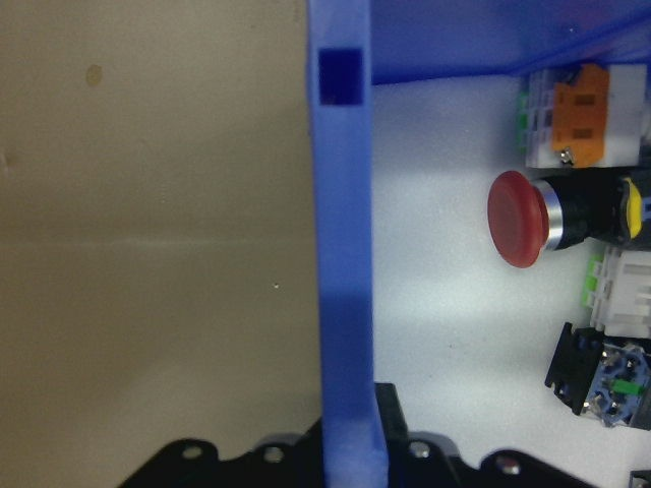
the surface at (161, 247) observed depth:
0.235 meters.
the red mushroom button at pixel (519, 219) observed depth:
0.173 meters.
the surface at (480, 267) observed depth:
0.207 meters.
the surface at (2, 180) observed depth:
0.227 meters.
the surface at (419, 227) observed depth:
0.203 meters.
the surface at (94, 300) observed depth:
0.239 meters.
